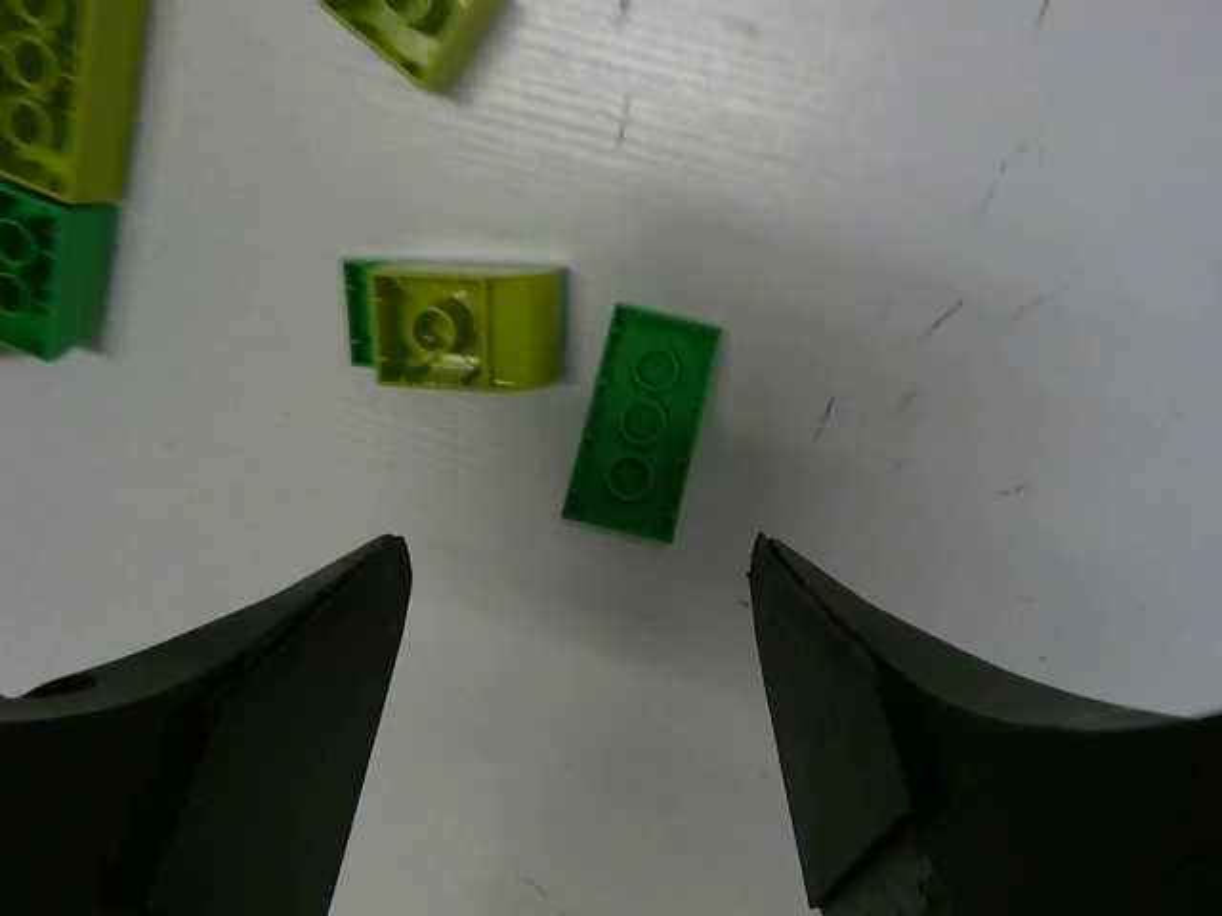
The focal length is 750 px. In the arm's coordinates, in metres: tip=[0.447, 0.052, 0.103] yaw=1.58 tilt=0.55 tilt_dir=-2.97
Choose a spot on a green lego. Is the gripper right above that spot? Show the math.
Green lego: pixel (642, 420)
Spot straight below the gripper: (611, 453)
Offset right in the picture ≈ 0.008 m
Offset up in the picture ≈ 0.009 m
Picture right, in the arm's axes = (cos(yaw), sin(yaw)) = (cos(1.58), sin(1.58)) = (-0.009, 1.000)
Picture up, in the arm's axes = (-sin(yaw), cos(yaw)) = (-1.000, -0.009)
Move = offset right × picture right + offset up × picture up = 0.008 × (-0.009, 1.000) + 0.009 × (-1.000, -0.009) = (-0.009, 0.008) m
New position = tip + move = (0.447, 0.052) + (-0.009, 0.008) = (0.438, 0.060) m
Length of the move = √((-0.009)² + 0.008²) = 0.012 m
Lined up (within 0.02 m)? 0.012 < 0.02, so yes
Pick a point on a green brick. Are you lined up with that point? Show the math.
Green brick: pixel (58, 247)
Spot straight below the gripper: (611, 453)
Offset right in the picture ≈ -0.161 m
Offset up in the picture ≈ 0.053 m
Picture right, in the arm's axes = (cos(yaw), sin(yaw)) = (cos(1.58), sin(1.58)) = (-0.009, 1.000)
Picture up, in the arm's axes = (-sin(yaw), cos(yaw)) = (-1.000, -0.009)
Move = offset right × picture right + offset up × picture up = -0.161 × (-0.009, 1.000) + 0.053 × (-1.000, -0.009) = (-0.052, -0.161) m
New position = tip + move = (0.447, 0.052) + (-0.052, -0.161) = (0.395, -0.109) m
Length of the move = √((-0.052)² + (-0.161)²) = 0.169 m
Lined up (within 0.02 m)? 0.169 ≥ 0.02, so no
